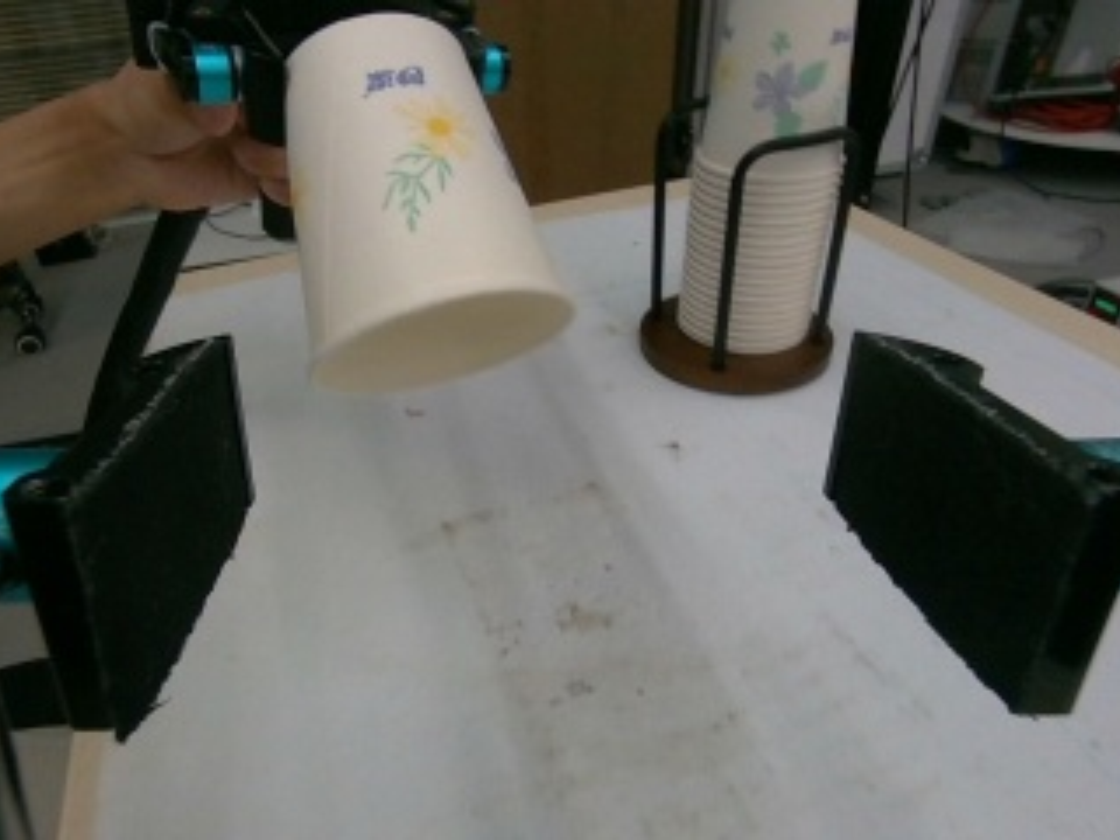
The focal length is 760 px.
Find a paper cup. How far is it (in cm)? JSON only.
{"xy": [435, 299], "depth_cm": 16.1}
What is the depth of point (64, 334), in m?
1.991
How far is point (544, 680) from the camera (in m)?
0.267
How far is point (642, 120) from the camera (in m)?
2.172
